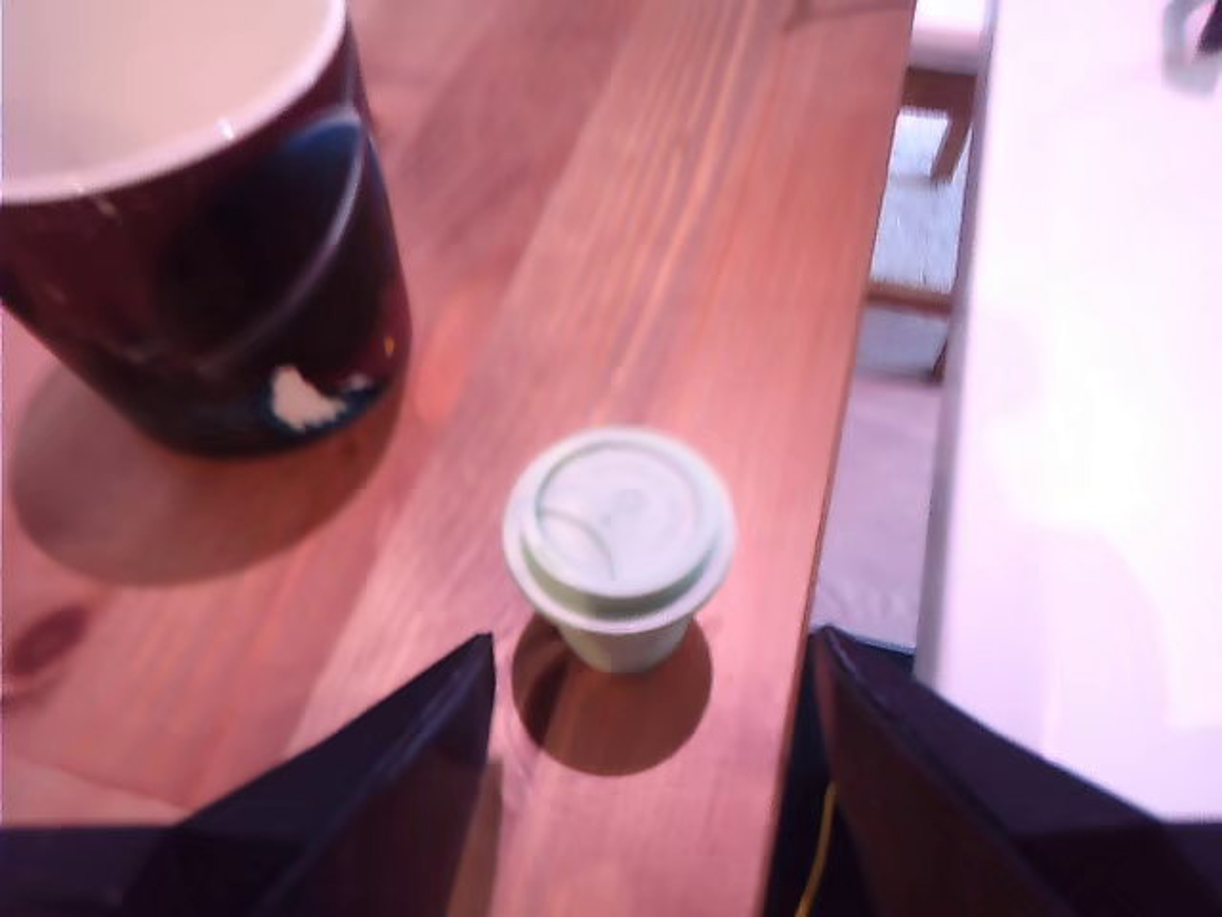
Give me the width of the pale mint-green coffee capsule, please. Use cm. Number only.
3.6
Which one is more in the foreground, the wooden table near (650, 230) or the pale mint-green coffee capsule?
pale mint-green coffee capsule
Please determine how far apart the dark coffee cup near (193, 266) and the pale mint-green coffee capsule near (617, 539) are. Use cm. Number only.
8.0
